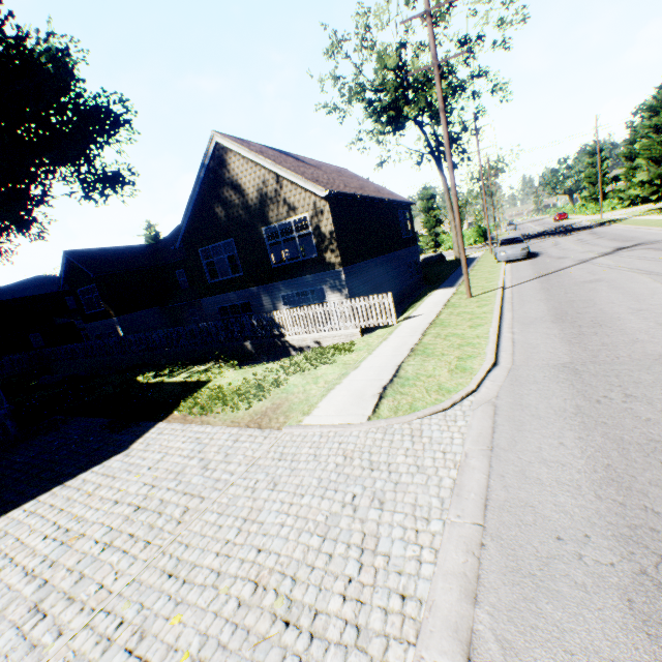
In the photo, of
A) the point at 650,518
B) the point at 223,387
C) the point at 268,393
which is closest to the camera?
the point at 650,518

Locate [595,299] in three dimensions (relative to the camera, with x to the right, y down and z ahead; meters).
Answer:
(8.12, -0.97, 10.16)

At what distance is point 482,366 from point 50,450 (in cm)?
1073

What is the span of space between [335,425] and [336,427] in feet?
0.29

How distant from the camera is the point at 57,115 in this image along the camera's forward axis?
25.9 metres

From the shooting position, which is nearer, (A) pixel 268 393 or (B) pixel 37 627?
(B) pixel 37 627

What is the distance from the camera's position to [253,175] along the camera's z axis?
1653cm

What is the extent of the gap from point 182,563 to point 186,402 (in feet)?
20.4

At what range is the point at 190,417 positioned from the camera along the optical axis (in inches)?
333

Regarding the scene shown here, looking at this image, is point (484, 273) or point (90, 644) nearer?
point (90, 644)

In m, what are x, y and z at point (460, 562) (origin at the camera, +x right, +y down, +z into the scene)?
(1.22, 2.17, 3.11)

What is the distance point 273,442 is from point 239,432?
3.68 ft

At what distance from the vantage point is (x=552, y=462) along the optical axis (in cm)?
407

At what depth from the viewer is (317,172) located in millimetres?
18922

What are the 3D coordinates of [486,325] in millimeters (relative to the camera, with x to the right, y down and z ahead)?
(4622, -169, 9828)

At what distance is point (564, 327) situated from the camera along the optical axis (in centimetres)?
851

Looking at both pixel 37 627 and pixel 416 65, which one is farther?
pixel 416 65

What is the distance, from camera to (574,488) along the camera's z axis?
363cm

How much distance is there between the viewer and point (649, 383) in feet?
17.2

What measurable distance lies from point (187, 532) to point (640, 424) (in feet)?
20.2

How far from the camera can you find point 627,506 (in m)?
3.28

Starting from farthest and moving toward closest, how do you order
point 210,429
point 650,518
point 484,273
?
point 484,273, point 210,429, point 650,518

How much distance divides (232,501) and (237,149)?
16246mm
